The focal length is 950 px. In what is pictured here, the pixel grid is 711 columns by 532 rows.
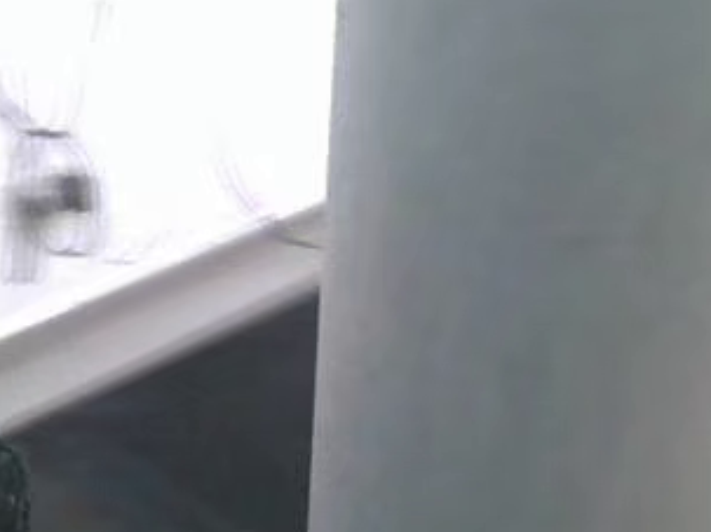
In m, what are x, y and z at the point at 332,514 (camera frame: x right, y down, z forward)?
(-0.002, 0.020, 0.074)

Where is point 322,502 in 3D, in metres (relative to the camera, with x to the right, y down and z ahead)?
(-0.003, 0.019, 0.075)

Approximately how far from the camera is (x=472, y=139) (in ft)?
0.192

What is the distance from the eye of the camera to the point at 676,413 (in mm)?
59

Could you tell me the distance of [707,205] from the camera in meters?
0.056

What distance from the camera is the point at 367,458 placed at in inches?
2.70

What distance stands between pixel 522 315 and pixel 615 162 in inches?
0.40

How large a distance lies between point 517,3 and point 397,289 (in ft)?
0.062

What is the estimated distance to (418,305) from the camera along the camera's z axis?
6.3 cm

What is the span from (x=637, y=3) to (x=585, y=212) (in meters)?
0.011

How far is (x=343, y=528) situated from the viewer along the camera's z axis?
7.2 centimetres

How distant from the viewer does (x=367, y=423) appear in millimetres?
68

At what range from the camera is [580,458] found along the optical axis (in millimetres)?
60

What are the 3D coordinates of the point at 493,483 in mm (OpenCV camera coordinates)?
(9, 14, 63)

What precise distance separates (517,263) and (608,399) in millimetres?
10

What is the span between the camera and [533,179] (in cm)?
5.7
